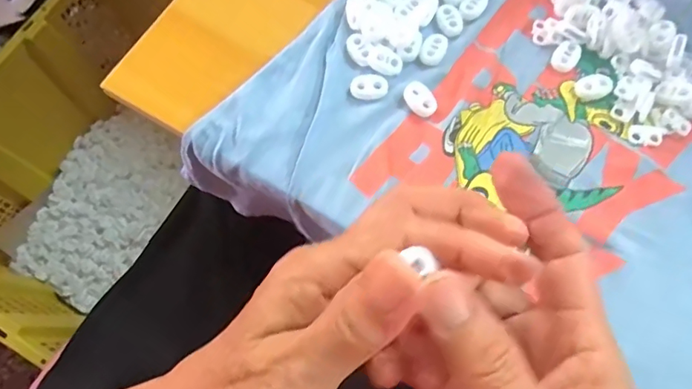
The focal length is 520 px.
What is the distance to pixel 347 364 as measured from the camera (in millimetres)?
167

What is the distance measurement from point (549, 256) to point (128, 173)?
2.467 feet

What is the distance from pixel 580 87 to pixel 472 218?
6.63 inches

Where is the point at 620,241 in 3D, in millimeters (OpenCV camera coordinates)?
(154, 27, 292)

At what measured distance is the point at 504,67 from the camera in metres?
0.329

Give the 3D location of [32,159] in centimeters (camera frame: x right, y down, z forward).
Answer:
(-46.4, -5.2, 77.0)

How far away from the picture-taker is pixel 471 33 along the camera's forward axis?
13.19 inches

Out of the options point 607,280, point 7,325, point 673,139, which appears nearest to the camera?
point 607,280

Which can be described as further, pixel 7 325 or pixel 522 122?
pixel 7 325

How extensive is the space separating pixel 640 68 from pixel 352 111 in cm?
17.9

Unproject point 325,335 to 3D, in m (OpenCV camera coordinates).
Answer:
(-0.007, 0.045, 0.166)

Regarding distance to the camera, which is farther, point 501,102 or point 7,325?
point 7,325

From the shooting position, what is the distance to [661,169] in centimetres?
30.7

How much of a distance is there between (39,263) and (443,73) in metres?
0.719

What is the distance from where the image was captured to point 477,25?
1.105 ft

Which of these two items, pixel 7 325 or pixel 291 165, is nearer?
pixel 291 165

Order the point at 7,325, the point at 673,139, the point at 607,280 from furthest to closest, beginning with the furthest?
the point at 7,325, the point at 673,139, the point at 607,280

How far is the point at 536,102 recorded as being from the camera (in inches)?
12.68

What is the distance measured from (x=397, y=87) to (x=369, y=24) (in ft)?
0.146

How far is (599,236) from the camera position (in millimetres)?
291

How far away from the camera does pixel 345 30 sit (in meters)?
0.334

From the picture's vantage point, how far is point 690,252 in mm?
293

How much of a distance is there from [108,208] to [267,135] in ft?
1.918
